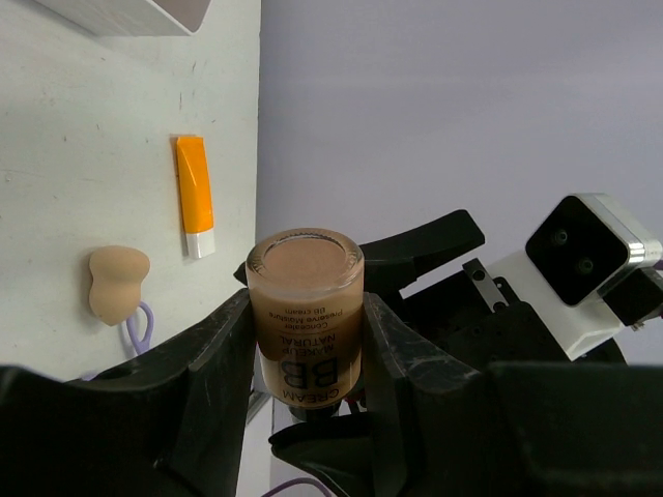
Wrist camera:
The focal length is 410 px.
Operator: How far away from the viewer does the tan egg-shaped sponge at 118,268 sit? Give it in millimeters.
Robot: approx. 276 millimeters
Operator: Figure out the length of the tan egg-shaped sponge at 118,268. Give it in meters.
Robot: approx. 0.054 meters
